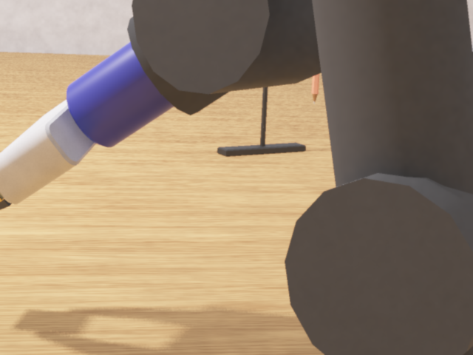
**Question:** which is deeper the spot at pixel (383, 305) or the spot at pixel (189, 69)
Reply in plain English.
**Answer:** It would be the spot at pixel (189, 69).

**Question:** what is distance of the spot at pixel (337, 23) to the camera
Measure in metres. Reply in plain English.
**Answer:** Roughly 0.435 m.

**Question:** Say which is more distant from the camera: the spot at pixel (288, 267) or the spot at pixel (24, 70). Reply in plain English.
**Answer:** The spot at pixel (24, 70) is the more distant one.

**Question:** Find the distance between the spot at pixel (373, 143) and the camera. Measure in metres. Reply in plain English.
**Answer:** About 0.431 m from the camera.

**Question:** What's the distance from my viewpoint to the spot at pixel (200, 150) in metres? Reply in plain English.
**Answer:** 1.463 m, roughly.

